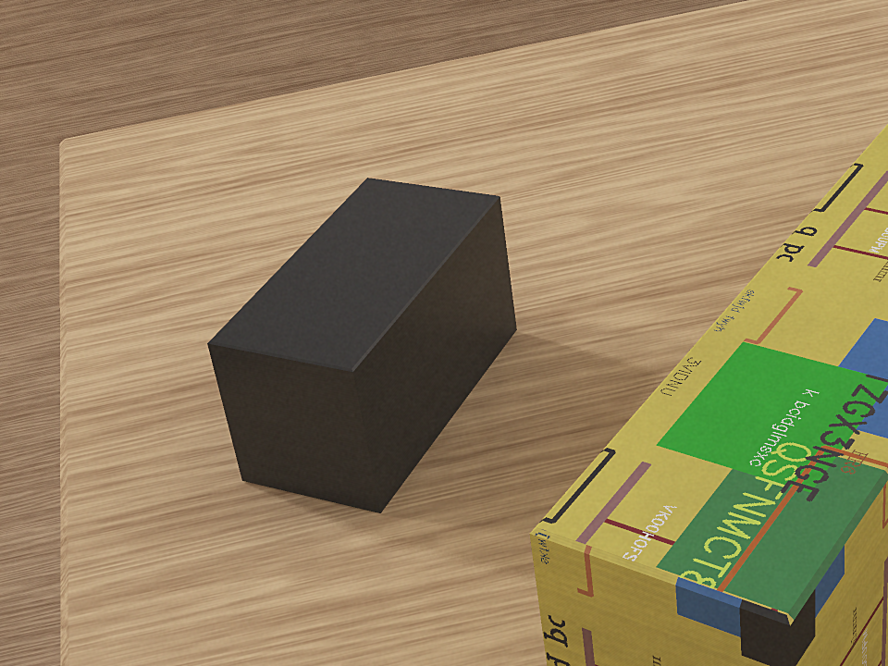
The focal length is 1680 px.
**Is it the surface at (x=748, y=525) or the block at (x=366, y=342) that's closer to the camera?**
surface at (x=748, y=525)

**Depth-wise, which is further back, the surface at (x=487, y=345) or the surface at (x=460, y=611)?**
surface at (x=487, y=345)

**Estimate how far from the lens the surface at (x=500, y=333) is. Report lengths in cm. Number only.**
34.2

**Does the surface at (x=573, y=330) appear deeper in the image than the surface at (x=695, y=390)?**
Yes

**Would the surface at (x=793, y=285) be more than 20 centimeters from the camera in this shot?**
Yes

